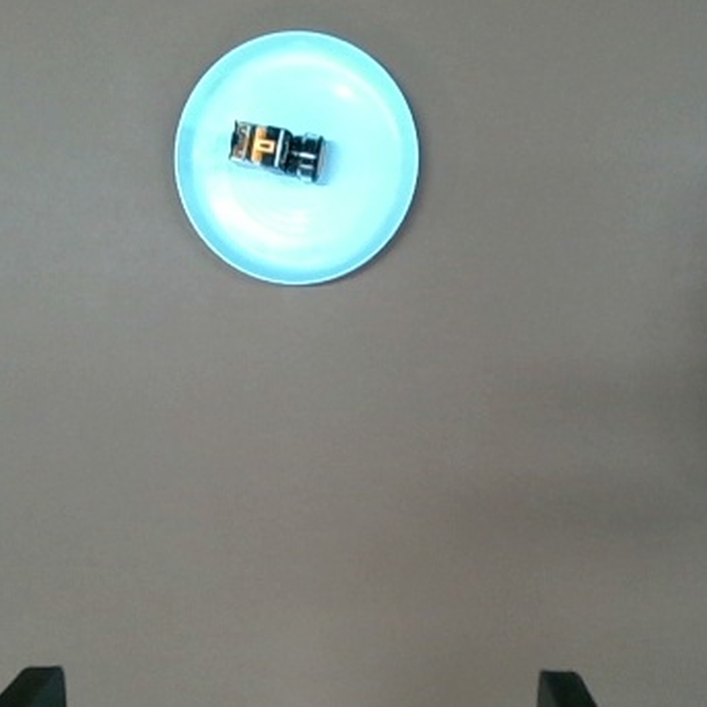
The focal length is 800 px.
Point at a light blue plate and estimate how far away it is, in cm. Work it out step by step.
Position in the image: (285, 229)
Edges: (296, 31), (296, 283)
Size in the image = 283 - 31 = 252 px
True size: about 18.5 cm
Depth = focal length * true size / size in the image = 800 * 18.5 / 252 = 58.7 cm
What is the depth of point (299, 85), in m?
0.601
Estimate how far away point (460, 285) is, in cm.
62.6
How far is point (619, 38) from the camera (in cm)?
59.1
